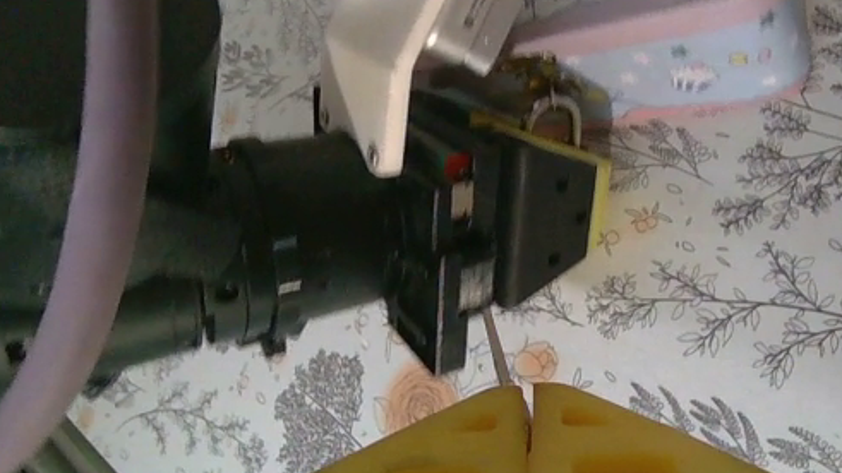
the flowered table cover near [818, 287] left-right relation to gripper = Right.
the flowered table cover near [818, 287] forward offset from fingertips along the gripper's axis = 11.2 centimeters.
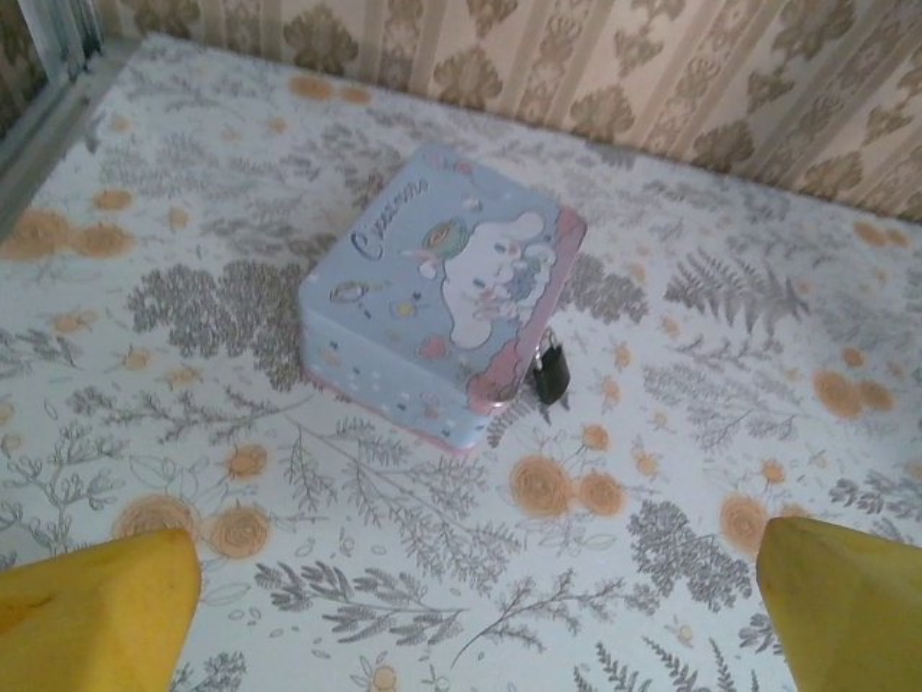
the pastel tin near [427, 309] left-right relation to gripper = Left.
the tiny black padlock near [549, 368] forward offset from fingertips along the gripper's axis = 26.4 centimeters.
